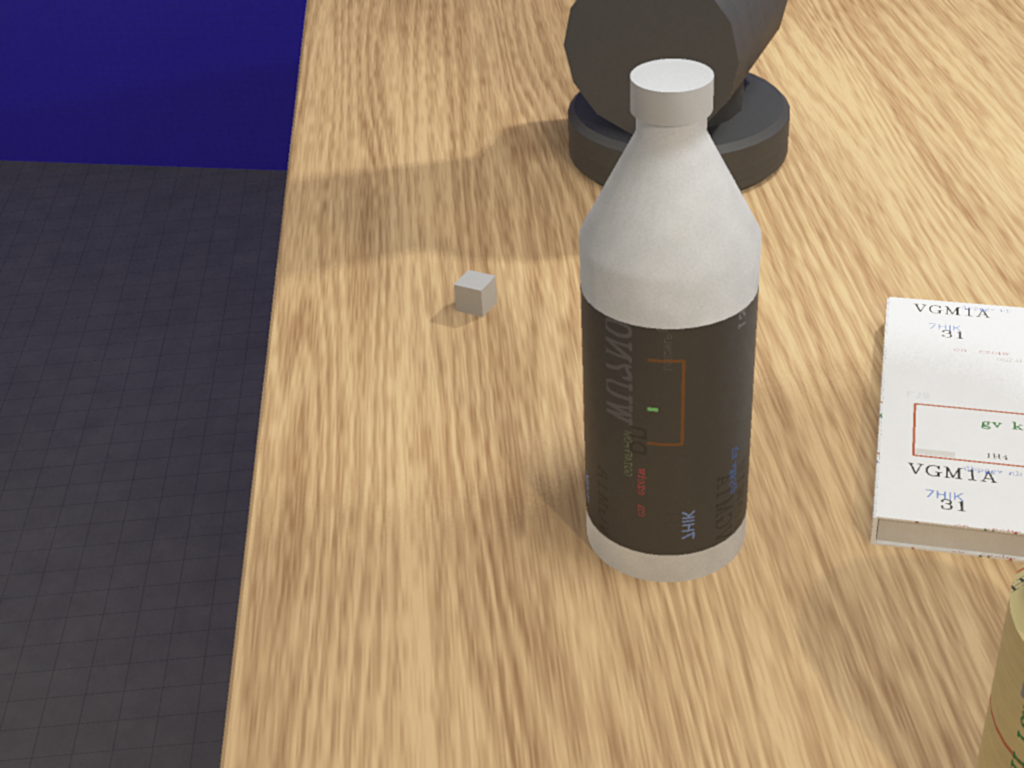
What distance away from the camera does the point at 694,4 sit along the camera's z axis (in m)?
0.832

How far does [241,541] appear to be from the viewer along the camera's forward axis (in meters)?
2.101

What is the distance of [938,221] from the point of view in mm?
863

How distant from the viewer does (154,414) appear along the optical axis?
93.38 inches

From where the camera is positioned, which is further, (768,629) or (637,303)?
(768,629)

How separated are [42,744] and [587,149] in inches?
48.80

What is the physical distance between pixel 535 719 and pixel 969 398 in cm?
27.3

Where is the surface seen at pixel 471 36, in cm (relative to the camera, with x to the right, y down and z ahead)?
(-3.2, -27.1, 113.9)

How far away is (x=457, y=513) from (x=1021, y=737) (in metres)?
0.282

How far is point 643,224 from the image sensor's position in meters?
0.535

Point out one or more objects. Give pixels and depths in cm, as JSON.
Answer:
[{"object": "cube", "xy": [475, 293], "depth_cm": 79.4}]

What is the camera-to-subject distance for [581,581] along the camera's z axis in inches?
24.54

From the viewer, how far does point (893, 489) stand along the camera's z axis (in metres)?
0.639

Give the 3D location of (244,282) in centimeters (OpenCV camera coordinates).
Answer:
(-49.5, -18.8, 270.5)

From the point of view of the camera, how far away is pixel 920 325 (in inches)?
29.29

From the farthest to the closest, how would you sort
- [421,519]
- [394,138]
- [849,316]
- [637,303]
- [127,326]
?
[127,326]
[394,138]
[849,316]
[421,519]
[637,303]

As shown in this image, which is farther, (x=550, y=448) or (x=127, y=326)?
(x=127, y=326)

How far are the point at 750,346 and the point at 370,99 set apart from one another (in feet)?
1.798
